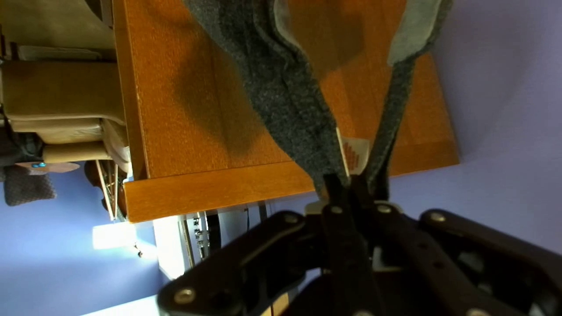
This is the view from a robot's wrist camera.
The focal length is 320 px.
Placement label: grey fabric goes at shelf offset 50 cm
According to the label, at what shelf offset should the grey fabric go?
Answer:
The grey fabric should go at a shelf offset of 50 cm.
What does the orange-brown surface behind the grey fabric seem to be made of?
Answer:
It seems to be made of wood.
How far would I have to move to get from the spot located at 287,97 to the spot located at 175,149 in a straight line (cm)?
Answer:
Close to 14 centimetres.
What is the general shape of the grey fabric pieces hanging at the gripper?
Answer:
They are long, narrow strips.
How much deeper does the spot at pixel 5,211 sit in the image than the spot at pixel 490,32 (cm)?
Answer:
Approximately 336 centimetres.
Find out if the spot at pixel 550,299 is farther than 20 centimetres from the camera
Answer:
no
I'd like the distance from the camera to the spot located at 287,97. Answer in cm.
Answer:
Somewhere near 17 centimetres.
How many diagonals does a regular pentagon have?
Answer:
A regular pentagon has five diagonals.
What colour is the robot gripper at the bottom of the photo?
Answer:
Black.
